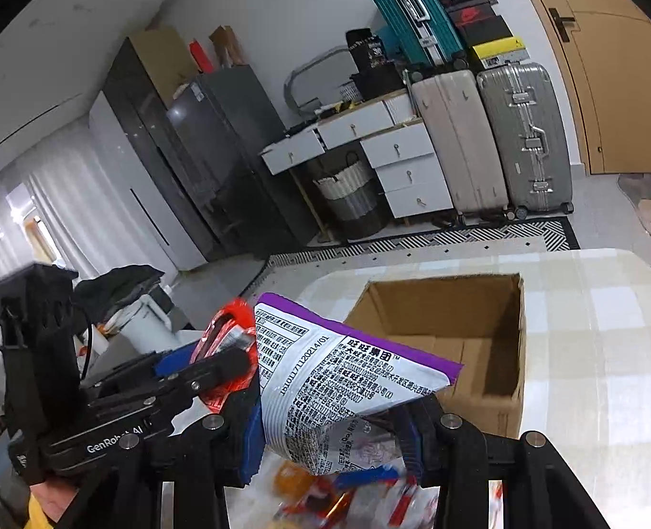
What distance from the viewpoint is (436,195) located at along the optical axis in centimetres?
151.2

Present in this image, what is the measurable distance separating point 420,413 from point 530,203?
1.590 metres

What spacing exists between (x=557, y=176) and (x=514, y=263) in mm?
1133

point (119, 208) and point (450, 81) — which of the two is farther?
point (119, 208)

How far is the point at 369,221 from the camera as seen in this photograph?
6.015 feet

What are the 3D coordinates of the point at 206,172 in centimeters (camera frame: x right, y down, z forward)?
(-93.8, -75.0, 212.7)

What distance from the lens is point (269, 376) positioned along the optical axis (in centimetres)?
9.1

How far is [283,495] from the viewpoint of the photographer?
24.0 centimetres

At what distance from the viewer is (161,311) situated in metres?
1.023

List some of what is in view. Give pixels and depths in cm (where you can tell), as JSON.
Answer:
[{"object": "pale checked table", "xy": [613, 354]}, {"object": "box", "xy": [483, 345], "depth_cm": 32.7}]

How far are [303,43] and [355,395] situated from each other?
2.221 meters

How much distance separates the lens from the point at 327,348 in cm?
9.2

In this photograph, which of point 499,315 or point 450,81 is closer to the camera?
point 499,315

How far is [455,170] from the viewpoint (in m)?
1.357

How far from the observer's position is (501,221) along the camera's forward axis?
53.72 inches

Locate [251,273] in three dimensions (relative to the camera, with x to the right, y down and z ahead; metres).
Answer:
(-0.601, 0.064, 2.333)

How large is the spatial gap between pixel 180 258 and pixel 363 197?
8.100ft

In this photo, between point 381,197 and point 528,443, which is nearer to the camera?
point 528,443
